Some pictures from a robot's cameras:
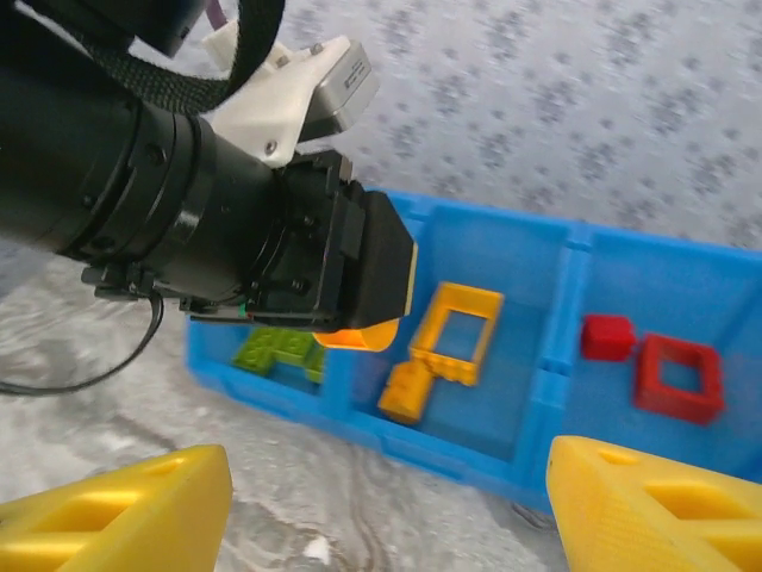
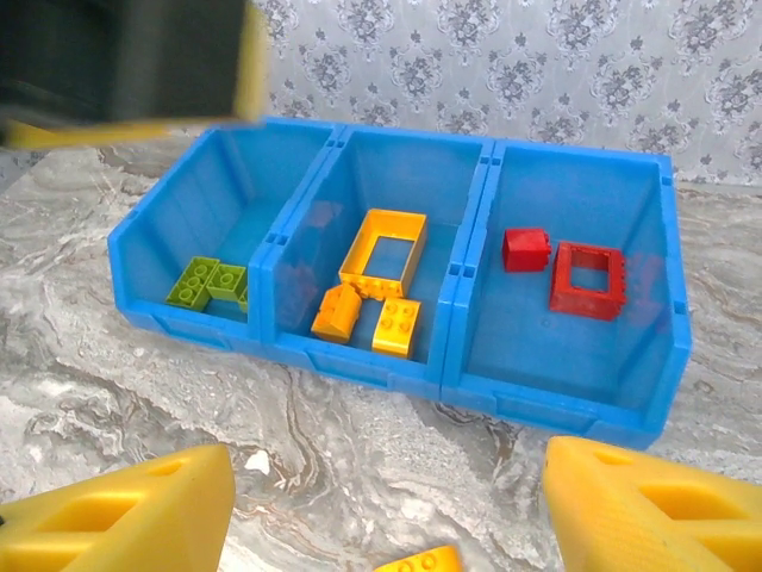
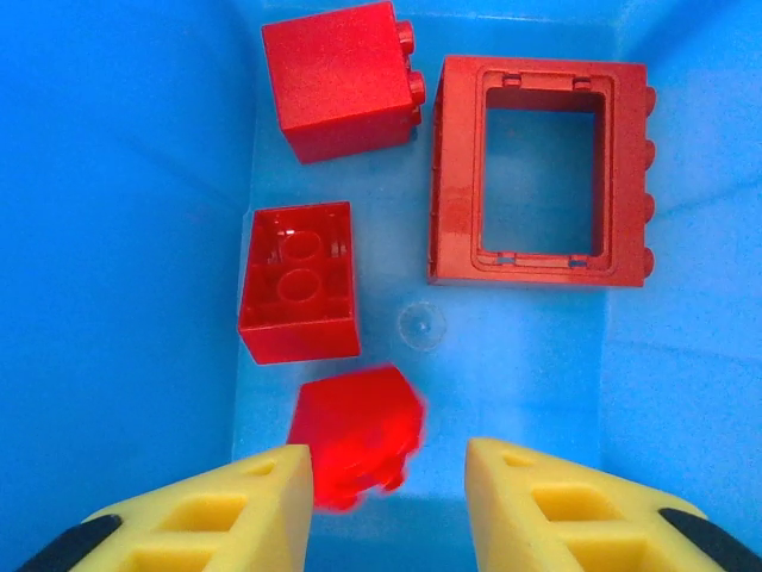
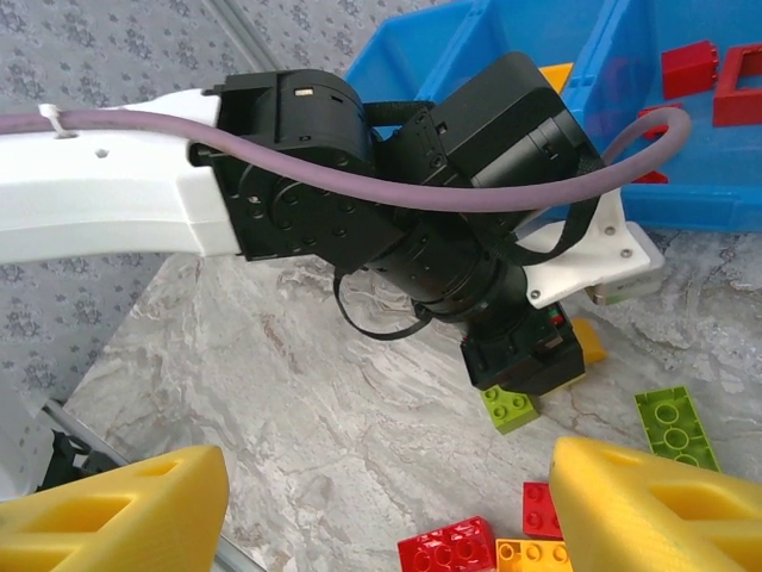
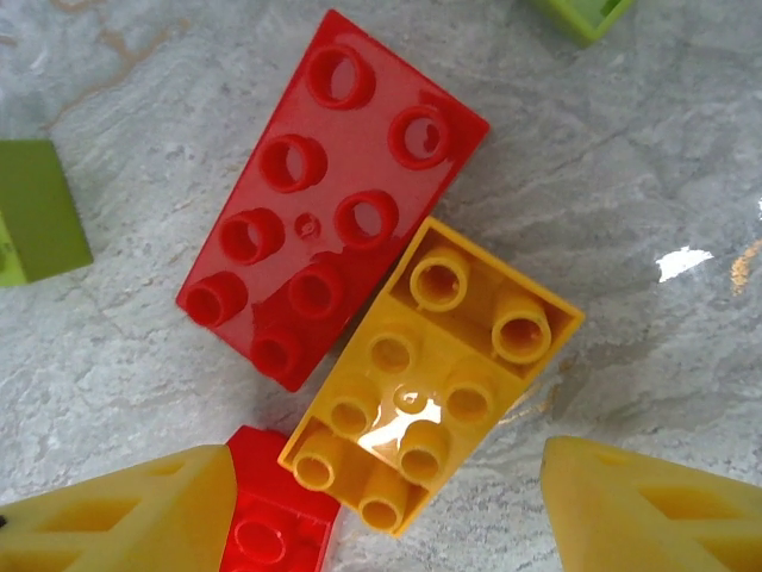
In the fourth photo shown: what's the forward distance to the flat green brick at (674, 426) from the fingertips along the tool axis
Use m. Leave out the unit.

0.154

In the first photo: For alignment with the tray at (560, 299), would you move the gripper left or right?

right

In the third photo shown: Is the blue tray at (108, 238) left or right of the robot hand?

left

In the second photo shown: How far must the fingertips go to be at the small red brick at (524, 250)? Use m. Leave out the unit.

0.393

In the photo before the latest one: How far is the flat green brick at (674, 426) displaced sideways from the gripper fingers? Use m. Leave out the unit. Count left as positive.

-0.183

